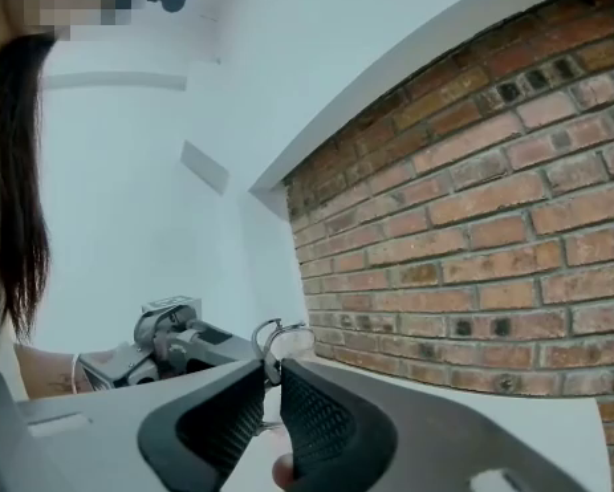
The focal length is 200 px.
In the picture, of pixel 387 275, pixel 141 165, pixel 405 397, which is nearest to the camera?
pixel 405 397

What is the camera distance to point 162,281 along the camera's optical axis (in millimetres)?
531

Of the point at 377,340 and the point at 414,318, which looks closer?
the point at 414,318

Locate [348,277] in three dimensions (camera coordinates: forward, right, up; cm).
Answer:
(59.1, 12.3, -9.3)

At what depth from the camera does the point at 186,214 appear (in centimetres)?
61.6

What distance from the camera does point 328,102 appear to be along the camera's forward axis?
1.329 ft

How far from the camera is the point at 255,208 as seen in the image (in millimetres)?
748

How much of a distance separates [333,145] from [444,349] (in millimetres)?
623

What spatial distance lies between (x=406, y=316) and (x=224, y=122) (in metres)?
0.973

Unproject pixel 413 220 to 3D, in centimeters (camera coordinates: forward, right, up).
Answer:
(44.2, 24.3, 6.0)

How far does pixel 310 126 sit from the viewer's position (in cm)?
47.0

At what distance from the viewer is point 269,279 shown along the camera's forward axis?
71.4 cm

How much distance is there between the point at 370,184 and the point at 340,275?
0.275 m

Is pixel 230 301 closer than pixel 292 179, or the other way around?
pixel 230 301

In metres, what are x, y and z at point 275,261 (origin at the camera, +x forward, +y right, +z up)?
(0.740, -0.119, -0.059)

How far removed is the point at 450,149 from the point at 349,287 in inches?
16.93

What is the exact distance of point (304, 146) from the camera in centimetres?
55.3

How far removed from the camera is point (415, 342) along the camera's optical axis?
0.429 m

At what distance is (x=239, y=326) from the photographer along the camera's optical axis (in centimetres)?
62.1

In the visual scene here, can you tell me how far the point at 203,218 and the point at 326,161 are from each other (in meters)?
0.460

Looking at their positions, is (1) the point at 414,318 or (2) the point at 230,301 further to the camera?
(2) the point at 230,301

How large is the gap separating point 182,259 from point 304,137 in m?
0.528

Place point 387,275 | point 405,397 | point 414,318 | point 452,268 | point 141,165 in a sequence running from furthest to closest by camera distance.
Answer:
point 141,165 > point 387,275 > point 414,318 > point 452,268 > point 405,397
